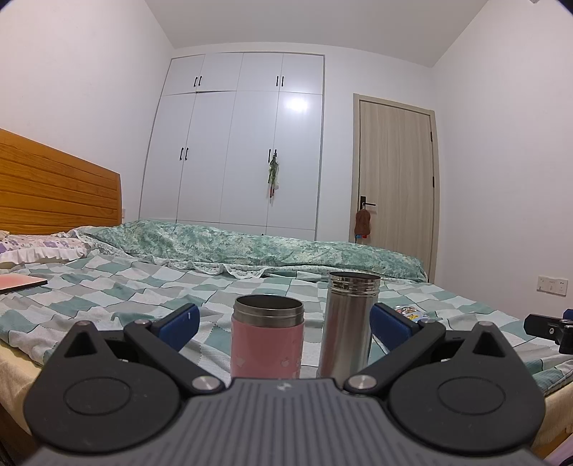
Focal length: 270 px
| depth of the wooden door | 2.3 metres |
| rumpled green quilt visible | Yes |
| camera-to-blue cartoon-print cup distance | No blue cartoon-print cup visible |
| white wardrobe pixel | (x=236, y=143) |
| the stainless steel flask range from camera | 0.3 metres |
